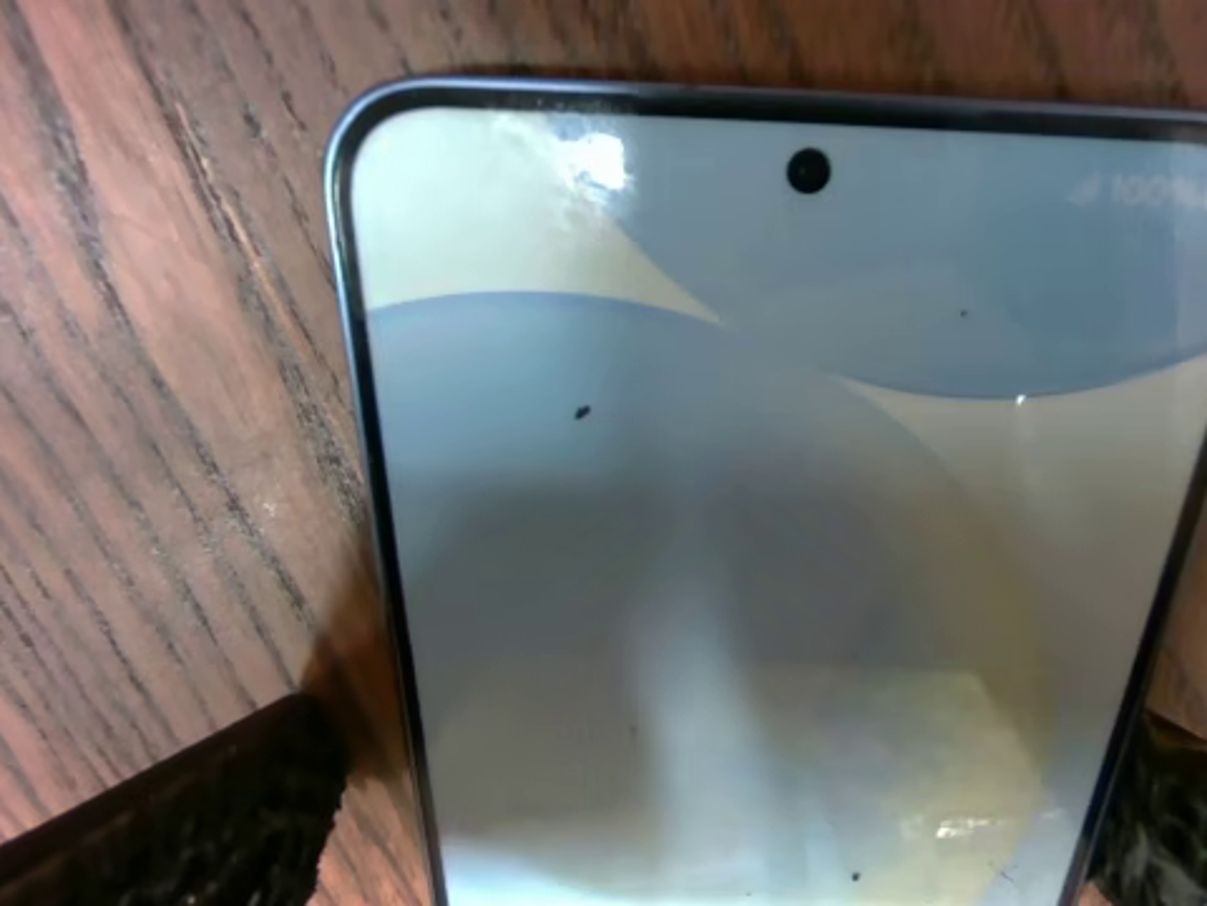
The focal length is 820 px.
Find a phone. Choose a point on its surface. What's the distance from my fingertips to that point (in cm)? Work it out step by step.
Where the fingertips would meet: at (713, 743), depth ≈ 9.5 cm
Phone: at (805, 348), depth ≈ 7.2 cm
Ahead = object depth − fingertip depth = 7.2 − 9.5 = -2.3 cm
Right of the fingertips ≈ 0.8 cm
Down from the fingertips ≈ -4.3 cm
Total distance = √(ahead² + right² + down²) = √((-2.3)² + 0.8² + (-4.3)²) = 4.9 cm
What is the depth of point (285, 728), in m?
0.086
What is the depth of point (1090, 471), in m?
0.077
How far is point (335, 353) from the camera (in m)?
0.079
